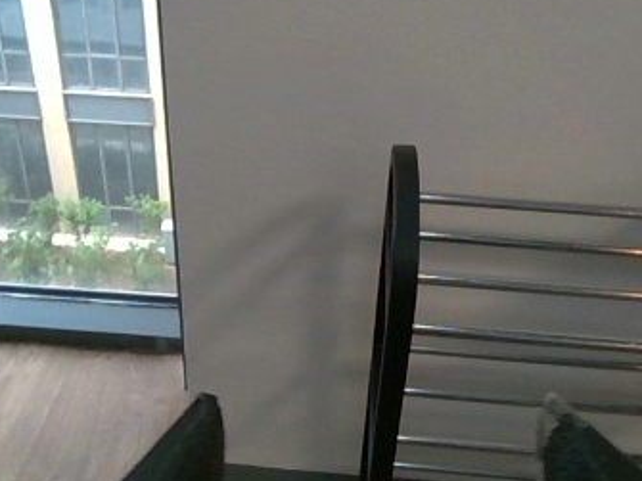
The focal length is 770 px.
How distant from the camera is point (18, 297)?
1187 mm

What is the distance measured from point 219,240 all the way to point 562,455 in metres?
0.594

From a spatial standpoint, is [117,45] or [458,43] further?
[117,45]

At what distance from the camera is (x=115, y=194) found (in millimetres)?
1093

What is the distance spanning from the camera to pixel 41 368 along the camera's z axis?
3.598 ft

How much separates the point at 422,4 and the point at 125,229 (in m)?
0.691

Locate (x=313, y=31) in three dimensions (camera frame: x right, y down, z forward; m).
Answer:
(-0.006, -0.154, 0.567)

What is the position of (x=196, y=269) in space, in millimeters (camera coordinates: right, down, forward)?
(-113, 26, 689)

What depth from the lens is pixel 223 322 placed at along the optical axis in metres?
0.721

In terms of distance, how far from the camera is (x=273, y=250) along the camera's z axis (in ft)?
2.197

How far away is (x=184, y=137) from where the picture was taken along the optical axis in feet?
2.036

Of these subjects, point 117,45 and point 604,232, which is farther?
point 117,45

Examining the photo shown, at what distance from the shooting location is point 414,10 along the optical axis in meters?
0.555

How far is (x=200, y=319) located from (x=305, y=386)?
0.410 ft

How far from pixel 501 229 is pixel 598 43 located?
6.35 inches

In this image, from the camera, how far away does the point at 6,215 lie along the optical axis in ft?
3.701

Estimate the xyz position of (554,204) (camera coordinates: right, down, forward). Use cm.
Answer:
(18.6, -2.9, 61.2)

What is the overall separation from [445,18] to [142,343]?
74.3 cm

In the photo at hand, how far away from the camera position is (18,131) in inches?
41.39

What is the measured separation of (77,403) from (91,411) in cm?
2.7
